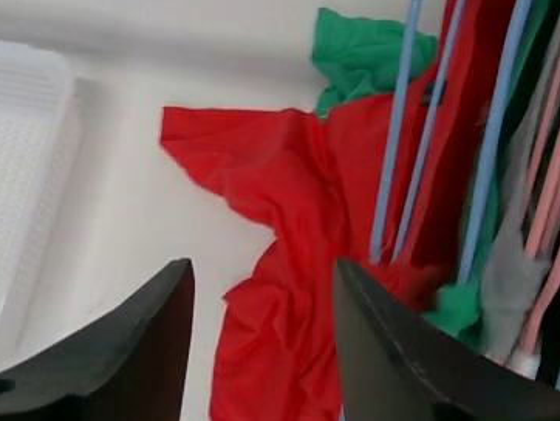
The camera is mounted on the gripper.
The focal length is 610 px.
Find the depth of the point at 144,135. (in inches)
26.3 inches
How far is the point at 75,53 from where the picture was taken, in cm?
71.3 centimetres
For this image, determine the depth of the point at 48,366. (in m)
0.082 metres
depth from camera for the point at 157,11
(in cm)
71.0 centimetres
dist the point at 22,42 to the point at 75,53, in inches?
3.0 inches
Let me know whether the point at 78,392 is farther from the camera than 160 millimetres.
no
